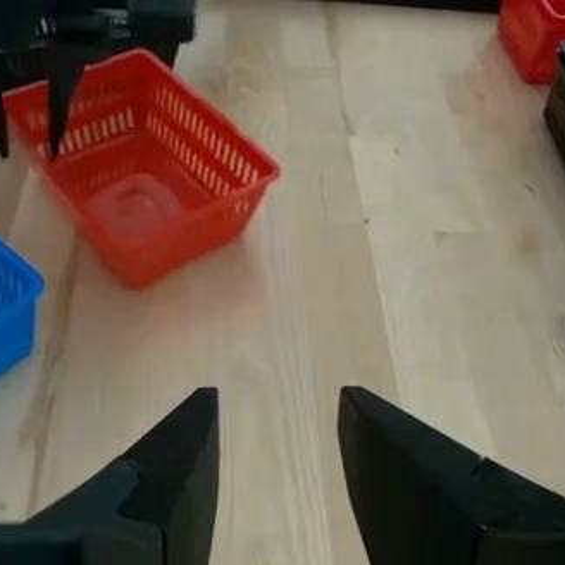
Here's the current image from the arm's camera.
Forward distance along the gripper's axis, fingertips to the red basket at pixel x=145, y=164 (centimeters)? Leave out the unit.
30.9
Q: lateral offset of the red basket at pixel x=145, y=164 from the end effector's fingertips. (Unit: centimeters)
left: 6.9
